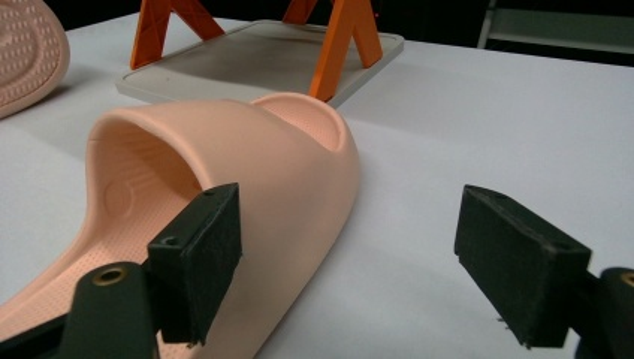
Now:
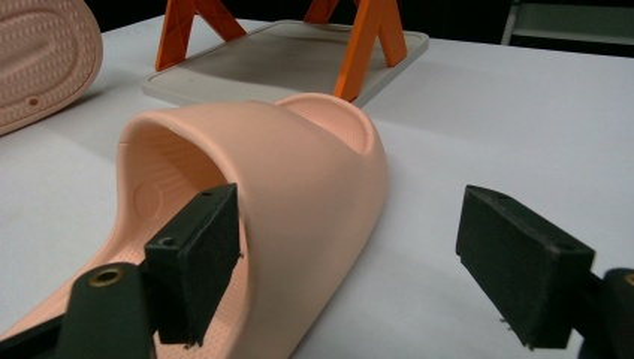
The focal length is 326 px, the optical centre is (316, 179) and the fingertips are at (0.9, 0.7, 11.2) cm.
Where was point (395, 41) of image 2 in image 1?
[370, 42]
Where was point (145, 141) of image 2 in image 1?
[116, 138]
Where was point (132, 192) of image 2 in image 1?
[102, 189]
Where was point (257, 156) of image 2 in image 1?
[227, 152]
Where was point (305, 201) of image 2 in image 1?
[275, 196]
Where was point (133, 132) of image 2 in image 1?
[103, 129]
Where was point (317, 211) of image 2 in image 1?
[287, 205]
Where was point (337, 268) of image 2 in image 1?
[308, 261]
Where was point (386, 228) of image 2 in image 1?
[359, 223]
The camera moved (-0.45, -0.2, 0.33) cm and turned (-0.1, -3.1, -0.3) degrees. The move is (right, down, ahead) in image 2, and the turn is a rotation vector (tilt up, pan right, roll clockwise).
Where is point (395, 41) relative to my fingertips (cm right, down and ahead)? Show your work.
In image 1: (370, 42)
Lens distortion: small
Without the rotation = (370, 42) rotated by (0.1, 3.1, 0.3) degrees = (389, 40)
Parallax in x = 389 - 395 = -6 px, too small to triangulate
Estimated depth ~ 30.5 cm
Right of the camera = (x - centre x) * depth / focal length = (395 - 316) * 30.5 / 326 = 7.4 cm
Down from the camera = (y - centre y) * depth / focal length = (41 - 179) * 30.5 / 326 = -12.9 cm
Offset = (right, down, depth) - fingertips = (7.4, -12.9, 30.5) - (0.9, 0.7, 11.2) = (6.5, -13.6, 19.3) cm
Would closing now pinch that exact spot? no
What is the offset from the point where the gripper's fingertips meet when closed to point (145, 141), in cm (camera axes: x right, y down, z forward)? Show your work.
In image 1: (116, 138)
Lens distortion: small
Without the rotation = (116, 138) rotated by (0.1, 3.1, 0.3) degrees = (140, 138)
Parallax in x = 140 - 145 = -5 px, too small to triangulate
Estimated depth ~ 14.1 cm
Right of the camera = (x - centre x) * depth / focal length = (145 - 316) * 14.1 / 326 = -7.4 cm
Down from the camera = (y - centre y) * depth / focal length = (141 - 179) * 14.1 / 326 = -1.6 cm
Offset = (right, down, depth) - fingertips = (-7.4, -1.6, 14.1) - (0.9, 0.7, 11.2) = (-8.3, -2.3, 2.9) cm
Would closing now pinch that exact spot? no
